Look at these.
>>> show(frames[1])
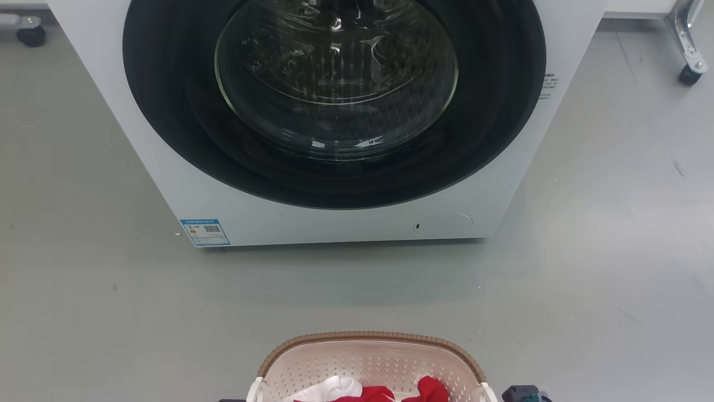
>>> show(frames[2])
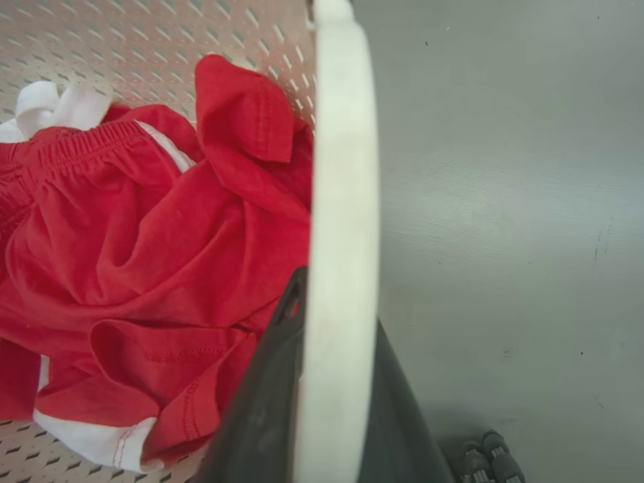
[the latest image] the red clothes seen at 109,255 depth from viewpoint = 6.1 inches
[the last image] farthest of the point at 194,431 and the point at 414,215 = The point at 414,215
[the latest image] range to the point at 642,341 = 10.7 inches
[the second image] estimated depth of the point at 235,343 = 6.4 inches
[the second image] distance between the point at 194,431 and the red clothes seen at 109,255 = 3.6 inches
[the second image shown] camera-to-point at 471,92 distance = 12.3 inches
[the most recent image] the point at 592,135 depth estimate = 11.3 inches
